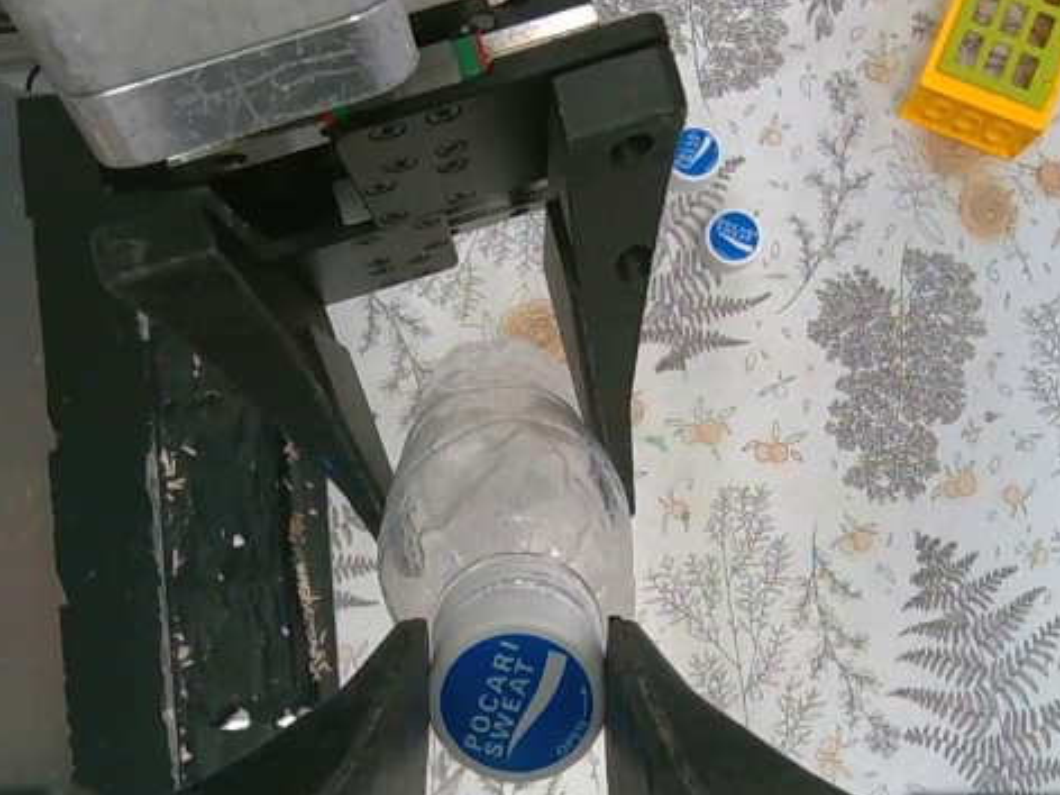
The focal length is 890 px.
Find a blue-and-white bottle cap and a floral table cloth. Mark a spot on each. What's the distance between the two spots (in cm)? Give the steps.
Blue-and-white bottle cap: at (733, 234), depth ≈ 43.6 cm
Floral table cloth: at (872, 481), depth ≈ 44.6 cm
Offset across the image ≈ 14.2 cm
Depth offset = 44.6 - 43.6 = 1.0 cm
Straight-line distance = sqrt(offset across the image^2 + depth offset^2) = sqrt(14.2^2 + 1.0^2) = 14.2 cm
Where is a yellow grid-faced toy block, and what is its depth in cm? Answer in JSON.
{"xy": [991, 81], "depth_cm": 41.7}
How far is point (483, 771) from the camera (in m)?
0.14
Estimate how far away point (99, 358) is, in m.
0.46
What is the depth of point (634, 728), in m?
0.10
